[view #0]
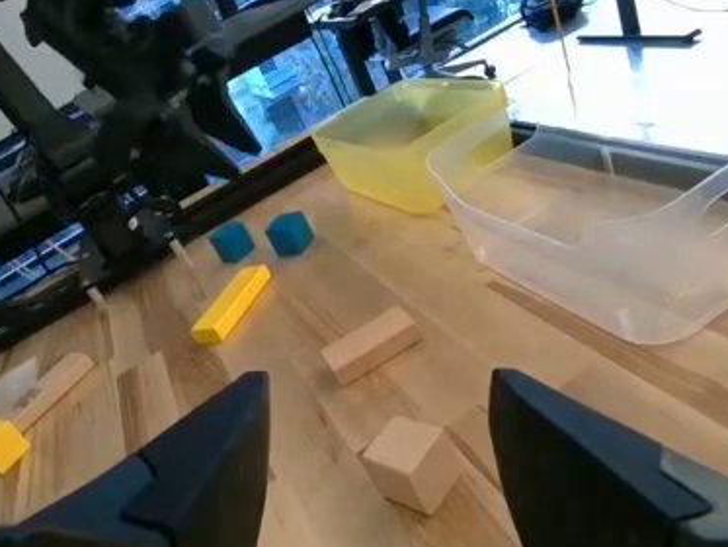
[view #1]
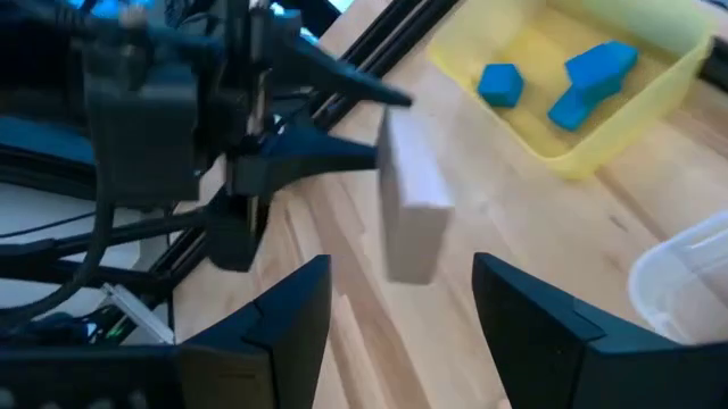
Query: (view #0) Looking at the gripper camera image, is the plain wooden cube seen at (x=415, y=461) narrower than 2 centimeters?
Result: No
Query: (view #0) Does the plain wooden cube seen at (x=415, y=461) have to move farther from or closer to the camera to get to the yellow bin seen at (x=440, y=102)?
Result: Farther
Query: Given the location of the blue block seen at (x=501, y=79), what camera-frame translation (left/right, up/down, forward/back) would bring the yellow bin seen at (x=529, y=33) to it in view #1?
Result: Left by 4.2 centimeters; down by 6.1 centimeters; back by 3.8 centimeters
